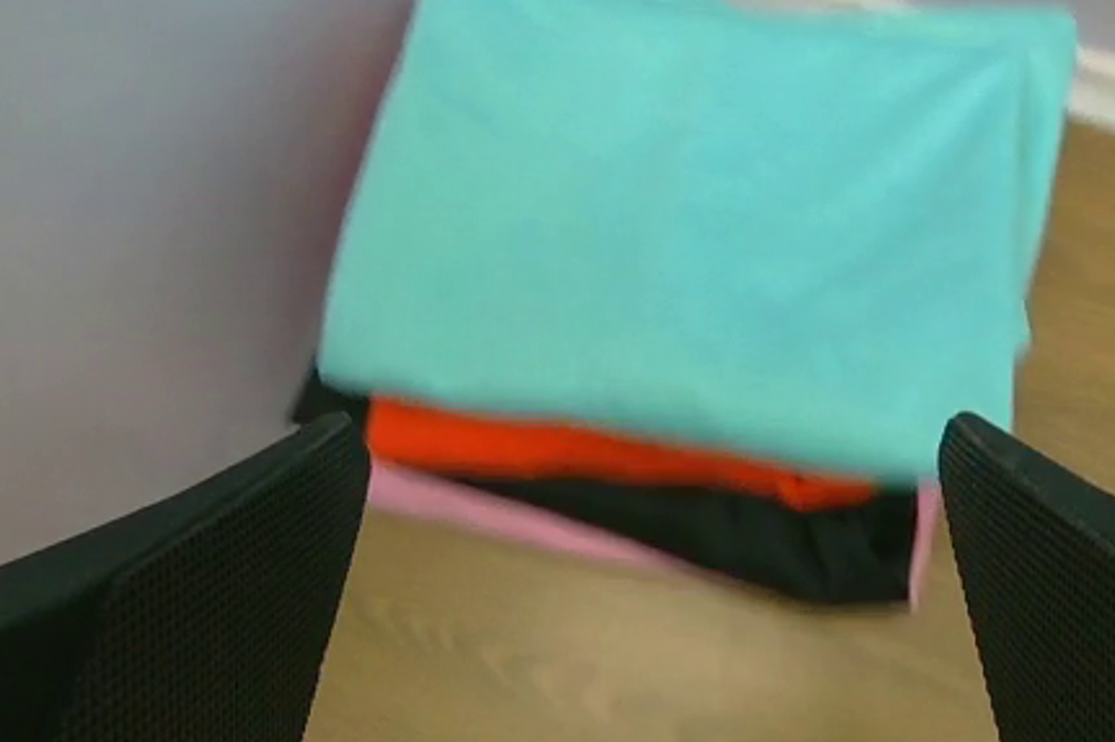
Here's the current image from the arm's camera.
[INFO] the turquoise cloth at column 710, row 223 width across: 9.2 inches.
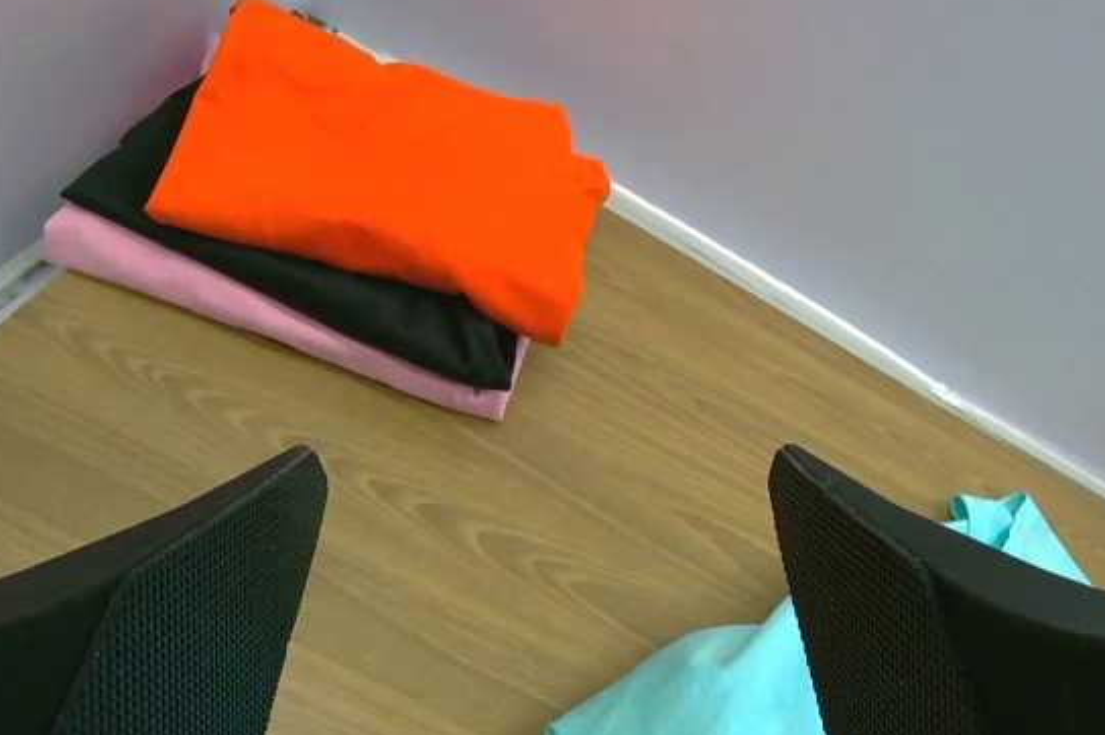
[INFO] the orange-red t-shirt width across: 8.8 inches.
